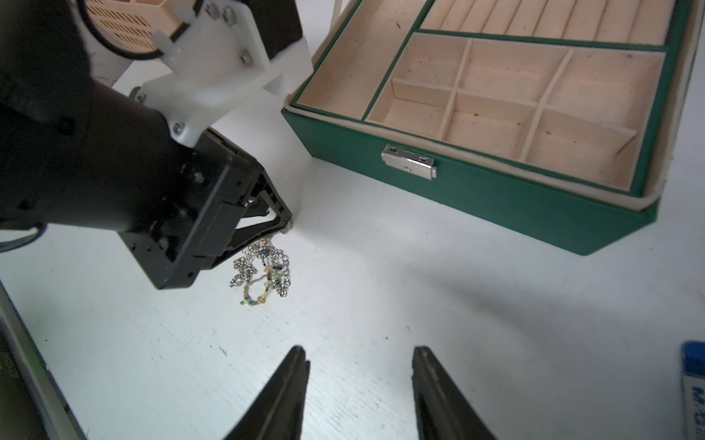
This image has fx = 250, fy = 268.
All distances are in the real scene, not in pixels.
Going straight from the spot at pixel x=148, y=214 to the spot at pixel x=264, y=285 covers 12.3 cm.
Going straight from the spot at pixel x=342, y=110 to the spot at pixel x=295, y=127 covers 4.5 cm.
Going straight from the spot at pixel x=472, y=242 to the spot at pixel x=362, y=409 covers 12.9 cm.
